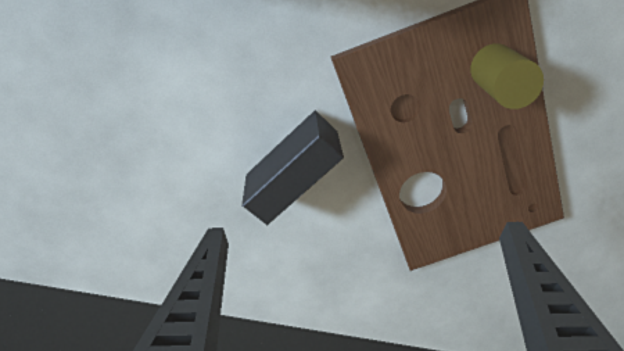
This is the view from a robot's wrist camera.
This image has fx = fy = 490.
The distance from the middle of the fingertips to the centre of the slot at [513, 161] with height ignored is 0.157 m.
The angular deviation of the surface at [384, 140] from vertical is 90°.
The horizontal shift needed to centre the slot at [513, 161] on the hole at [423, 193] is 0.068 m.
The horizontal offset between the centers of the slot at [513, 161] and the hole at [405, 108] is 0.092 m.
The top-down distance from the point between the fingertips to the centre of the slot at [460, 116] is 0.102 m.
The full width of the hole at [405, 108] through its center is 0.020 m.
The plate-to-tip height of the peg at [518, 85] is 0.039 m.
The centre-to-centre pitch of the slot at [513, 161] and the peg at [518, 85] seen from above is 0.075 m.
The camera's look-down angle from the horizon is 61°.
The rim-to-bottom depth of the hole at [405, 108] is 0.006 m.
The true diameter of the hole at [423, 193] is 0.035 m.
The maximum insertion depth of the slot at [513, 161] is 0.004 m.
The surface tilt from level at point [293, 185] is 0°.
